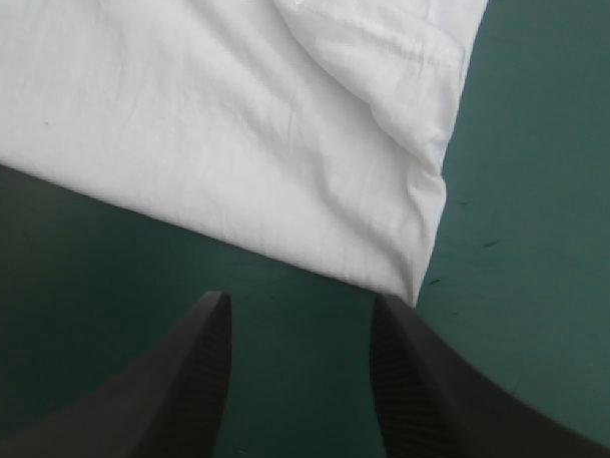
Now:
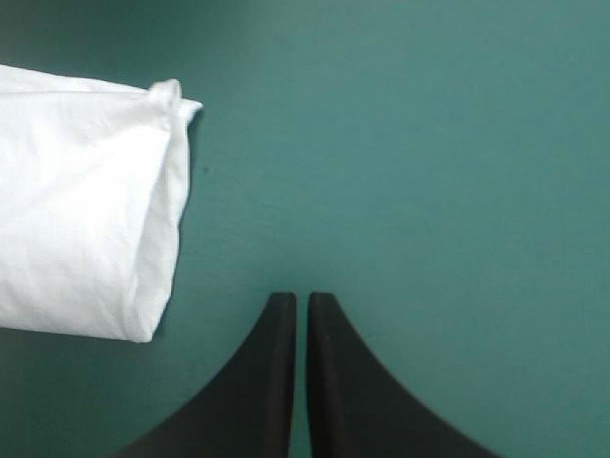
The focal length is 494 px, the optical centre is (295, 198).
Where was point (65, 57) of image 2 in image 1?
out of view
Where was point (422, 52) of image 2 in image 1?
out of view
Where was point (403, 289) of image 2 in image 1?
out of view
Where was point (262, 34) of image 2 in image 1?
out of view
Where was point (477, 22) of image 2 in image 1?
out of view
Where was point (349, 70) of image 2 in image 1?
out of view
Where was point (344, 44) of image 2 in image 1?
out of view
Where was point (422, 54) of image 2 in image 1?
out of view
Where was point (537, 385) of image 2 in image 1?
out of view
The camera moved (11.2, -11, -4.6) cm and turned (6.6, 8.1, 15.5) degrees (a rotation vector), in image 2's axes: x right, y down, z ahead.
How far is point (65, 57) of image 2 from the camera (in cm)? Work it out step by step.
Match in image 1: out of view, so can't triangulate
Estimated depth ~ 34.5 cm
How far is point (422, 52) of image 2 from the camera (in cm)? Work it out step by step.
Match in image 1: out of view, so can't triangulate
Estimated depth ~ 34.5 cm
